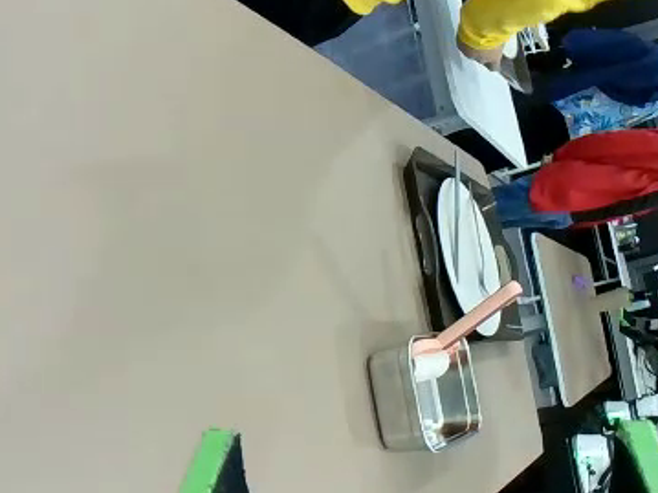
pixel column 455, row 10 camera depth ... 1.45 meters.
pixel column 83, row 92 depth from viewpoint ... 0.44 meters.
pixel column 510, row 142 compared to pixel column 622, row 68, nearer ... Pixel column 510, row 142.
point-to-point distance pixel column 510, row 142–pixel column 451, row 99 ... 0.37 meters.
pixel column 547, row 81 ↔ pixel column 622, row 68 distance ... 0.37 meters.
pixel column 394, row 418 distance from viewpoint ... 0.66 meters.
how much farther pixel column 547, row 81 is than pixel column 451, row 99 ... 1.45 meters.
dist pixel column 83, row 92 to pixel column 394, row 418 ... 0.43 meters.
